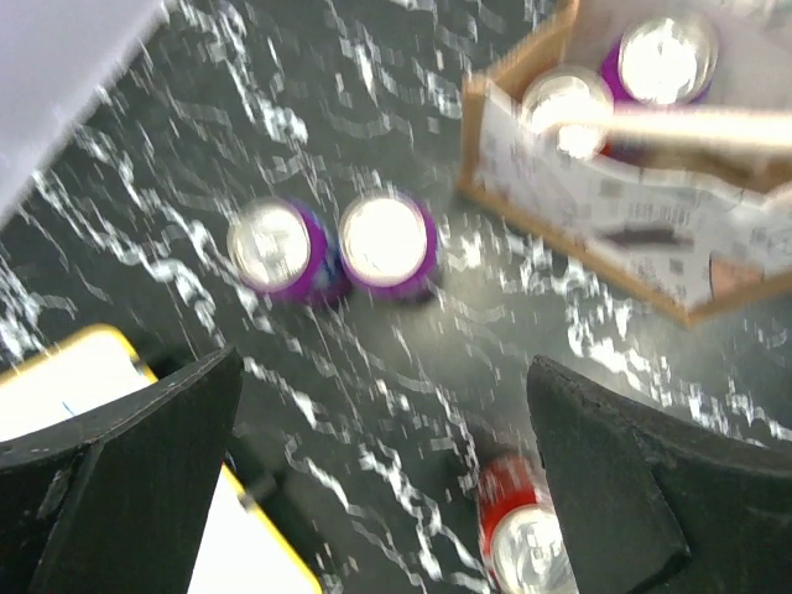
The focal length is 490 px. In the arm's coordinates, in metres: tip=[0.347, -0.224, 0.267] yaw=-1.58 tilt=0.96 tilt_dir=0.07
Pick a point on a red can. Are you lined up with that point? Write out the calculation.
Red can: pixel (524, 553)
Spot straight below the gripper: (421, 348)
Offset right in the image ≈ 0.064 m
Offset up in the image ≈ -0.112 m
Image right, in the arm's axes = (cos(yaw), sin(yaw)) = (cos(-1.58), sin(-1.58)) = (-0.009, -1.000)
Image up, in the arm's axes = (-sin(yaw), cos(yaw)) = (1.000, -0.009)
Move = offset right · image right + offset up · image up = 0.064 · (-0.009, -1.000) + (-0.112) · (1.000, -0.009) = (-0.113, -0.063) m
Target = tip + move = (0.347, -0.224) + (-0.113, -0.063) = (0.234, -0.287) m
Distance to move = √((-0.113)² + (-0.063)²) = 0.129 m
Lined up (within 0.02 m)? 0.129 ≥ 0.02, so no
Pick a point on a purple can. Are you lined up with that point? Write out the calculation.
Purple can: pixel (389, 232)
Spot straight below the gripper: (421, 348)
Offset right in the image ≈ -0.015 m
Offset up in the image ≈ 0.073 m
Image right, in the arm's axes = (cos(yaw), sin(yaw)) = (cos(-1.58), sin(-1.58)) = (-0.009, -1.000)
Image up, in the arm's axes = (-sin(yaw), cos(yaw)) = (1.000, -0.009)
Move = offset right · image right + offset up · image up = -0.015 · (-0.009, -1.000) + 0.073 · (1.000, -0.009) = (0.073, 0.014) m
Target = tip + move = (0.347, -0.224) + (0.073, 0.014) = (0.420, -0.210) m
Distance to move = √(0.073² + 0.014²) = 0.074 m
Lined up (within 0.02 m)? 0.074 ≥ 0.02, so no
